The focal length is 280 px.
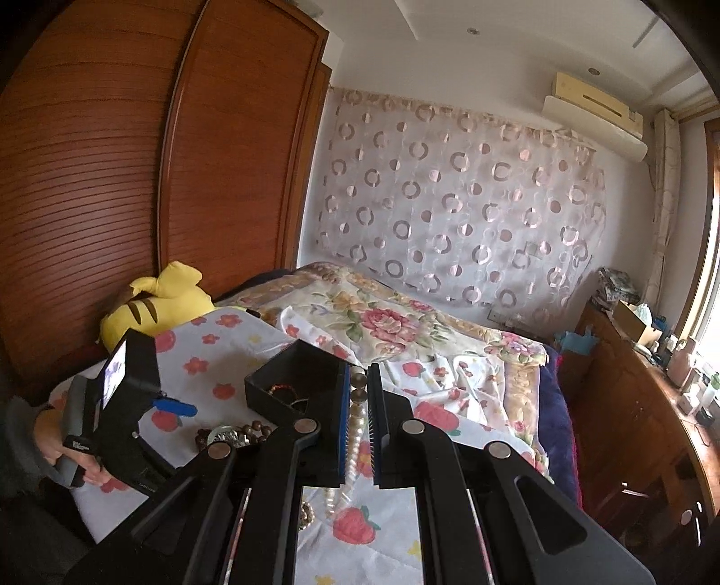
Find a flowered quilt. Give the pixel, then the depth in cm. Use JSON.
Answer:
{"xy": [383, 315], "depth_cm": 127.0}

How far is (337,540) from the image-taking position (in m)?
0.208

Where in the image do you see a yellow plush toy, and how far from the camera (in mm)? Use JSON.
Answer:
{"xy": [153, 306], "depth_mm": 645}

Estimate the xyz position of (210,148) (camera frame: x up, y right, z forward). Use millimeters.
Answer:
(571, -544, 796)

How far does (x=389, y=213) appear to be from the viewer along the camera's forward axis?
207.6 cm

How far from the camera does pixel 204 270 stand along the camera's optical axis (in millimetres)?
1014

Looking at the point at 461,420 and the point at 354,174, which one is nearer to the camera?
the point at 461,420

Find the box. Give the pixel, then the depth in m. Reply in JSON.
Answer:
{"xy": [297, 383], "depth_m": 0.416}

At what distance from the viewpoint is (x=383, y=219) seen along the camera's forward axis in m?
2.111

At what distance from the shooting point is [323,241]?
2.383 metres

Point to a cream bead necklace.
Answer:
(358, 432)

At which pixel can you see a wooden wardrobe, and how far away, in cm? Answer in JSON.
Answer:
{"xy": [135, 180], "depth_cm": 60.6}

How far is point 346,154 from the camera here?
2.040 m

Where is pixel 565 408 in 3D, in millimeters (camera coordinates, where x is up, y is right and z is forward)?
(-423, 835, 830)

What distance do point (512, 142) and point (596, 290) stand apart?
126.3 cm

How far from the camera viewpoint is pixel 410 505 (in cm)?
26.0

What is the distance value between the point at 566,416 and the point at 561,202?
1494 millimetres

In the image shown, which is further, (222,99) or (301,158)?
(301,158)

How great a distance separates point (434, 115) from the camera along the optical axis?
5.476ft

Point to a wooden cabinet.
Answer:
(639,405)

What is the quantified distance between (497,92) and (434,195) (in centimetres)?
101.6

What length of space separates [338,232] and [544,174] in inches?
67.94

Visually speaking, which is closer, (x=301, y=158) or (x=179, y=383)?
(x=179, y=383)
